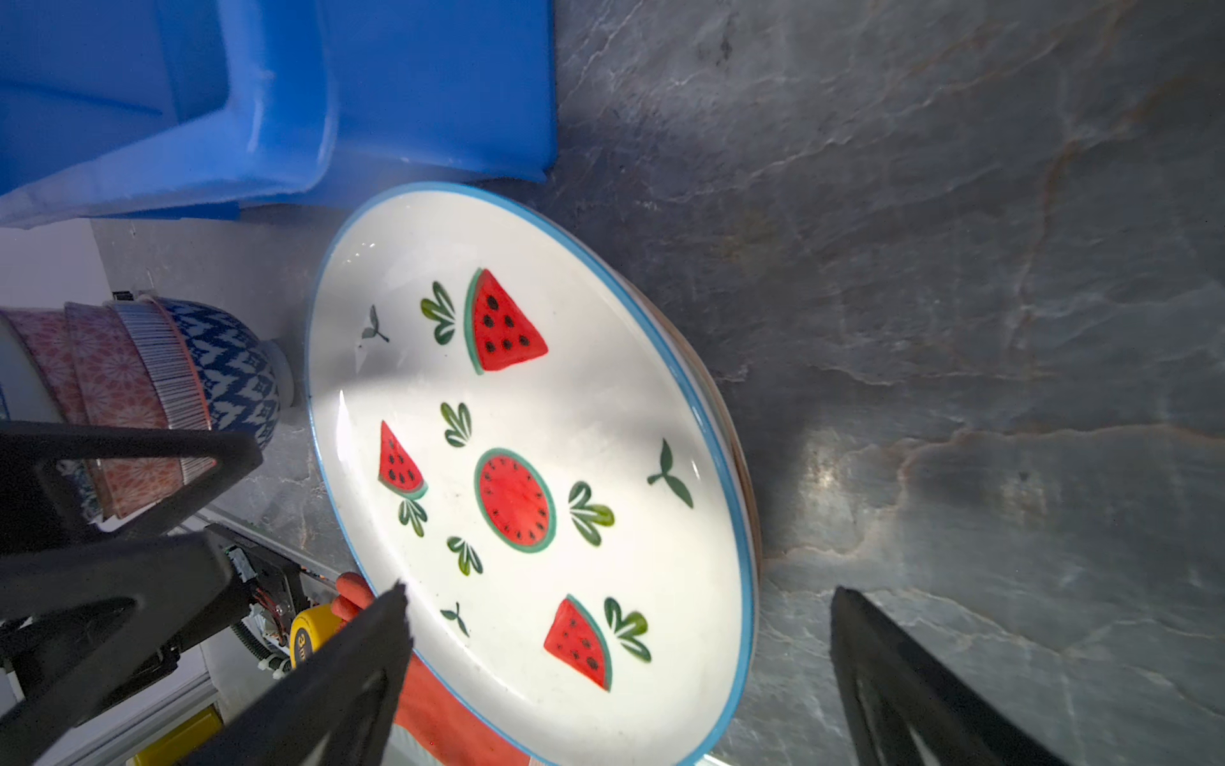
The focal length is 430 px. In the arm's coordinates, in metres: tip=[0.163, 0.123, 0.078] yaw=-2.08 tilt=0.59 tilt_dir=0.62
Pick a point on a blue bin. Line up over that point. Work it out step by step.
Blue bin: at (168, 105)
Where the gripper would land: (679, 528)
Offset right in the picture ≈ -0.394 m
Offset up in the picture ≈ 0.170 m
Picture right, in the arm's axes = (cos(yaw), sin(yaw)) = (cos(-2.08), sin(-2.08)) = (-0.487, -0.873)
Picture up, in the arm's axes = (-sin(yaw), cos(yaw)) = (0.873, -0.487)
Move = offset right · picture right + offset up · picture up = -0.394 · (-0.487, -0.873) + 0.170 · (0.873, -0.487) = (0.340, 0.261) m
New position = tip + move = (0.163, 0.123) + (0.340, 0.261) = (0.503, 0.384) m
Length of the move = √(0.340² + 0.261²) = 0.429 m
Lined up to begin with (within 0.02 m)? 0.429 ≥ 0.02, so no
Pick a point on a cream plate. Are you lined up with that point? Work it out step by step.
Cream plate: at (555, 517)
Where the gripper would land: (679, 528)
Offset right in the picture ≈ -0.050 m
Offset up in the picture ≈ -0.014 m (as if seen from straight overhead; perspective puts the point's pixel above the landing spot)
Picture right, in the arm's axes = (cos(yaw), sin(yaw)) = (cos(-2.08), sin(-2.08)) = (-0.487, -0.873)
Picture up, in the arm's axes = (-sin(yaw), cos(yaw)) = (0.873, -0.487)
Move = offset right · picture right + offset up · picture up = -0.050 · (-0.487, -0.873) + (-0.014) · (0.873, -0.487) = (0.012, 0.050) m
New position = tip + move = (0.163, 0.123) + (0.012, 0.050) = (0.175, 0.173) m
Length of the move = √(0.012² + 0.050²) = 0.051 m
Lined up (within 0.02 m)? 0.051 ≥ 0.02, so no
